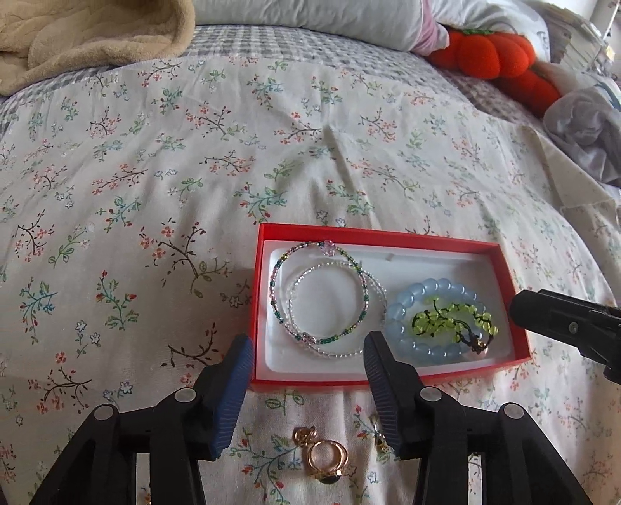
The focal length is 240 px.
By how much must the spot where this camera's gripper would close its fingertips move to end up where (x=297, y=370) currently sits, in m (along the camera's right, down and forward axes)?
(-0.008, 0.023, 0.015)

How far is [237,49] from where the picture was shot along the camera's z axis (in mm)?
338

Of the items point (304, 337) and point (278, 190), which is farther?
point (278, 190)

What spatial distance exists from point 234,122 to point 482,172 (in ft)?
1.20

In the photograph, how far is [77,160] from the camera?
0.787ft

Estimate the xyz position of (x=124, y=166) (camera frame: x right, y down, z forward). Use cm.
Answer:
(-19.9, -10.2, 24.5)

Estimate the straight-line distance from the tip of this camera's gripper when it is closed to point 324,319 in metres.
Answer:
0.04

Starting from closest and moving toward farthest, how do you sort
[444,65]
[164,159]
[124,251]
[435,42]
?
[124,251]
[164,159]
[435,42]
[444,65]

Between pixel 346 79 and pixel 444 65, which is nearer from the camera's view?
pixel 346 79

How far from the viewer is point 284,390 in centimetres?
17.3

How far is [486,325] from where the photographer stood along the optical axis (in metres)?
0.15

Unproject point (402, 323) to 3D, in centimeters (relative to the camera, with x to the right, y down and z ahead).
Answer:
(5.4, 3.7, 16.3)

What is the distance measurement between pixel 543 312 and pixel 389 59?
579mm

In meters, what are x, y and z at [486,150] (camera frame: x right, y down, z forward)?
(0.288, -0.183, 0.383)

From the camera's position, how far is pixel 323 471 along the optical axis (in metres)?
0.15

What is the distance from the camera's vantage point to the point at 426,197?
27.9cm

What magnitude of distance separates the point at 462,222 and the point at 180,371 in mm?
293

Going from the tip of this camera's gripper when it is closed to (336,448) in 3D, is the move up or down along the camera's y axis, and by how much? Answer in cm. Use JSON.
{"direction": "down", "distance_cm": 8.7}

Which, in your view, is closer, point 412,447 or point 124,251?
point 412,447

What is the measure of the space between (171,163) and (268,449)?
270 mm

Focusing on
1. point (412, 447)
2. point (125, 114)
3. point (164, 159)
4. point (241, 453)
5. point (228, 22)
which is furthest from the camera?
point (228, 22)

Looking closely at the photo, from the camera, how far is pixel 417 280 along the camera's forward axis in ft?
0.60

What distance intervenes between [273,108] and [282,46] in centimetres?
17.4

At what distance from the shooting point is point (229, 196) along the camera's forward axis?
238 millimetres

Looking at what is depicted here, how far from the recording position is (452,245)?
187 millimetres

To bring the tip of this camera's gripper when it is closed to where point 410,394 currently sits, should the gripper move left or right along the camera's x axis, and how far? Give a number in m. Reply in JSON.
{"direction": "right", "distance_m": 0.031}

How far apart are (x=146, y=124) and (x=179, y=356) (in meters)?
0.31
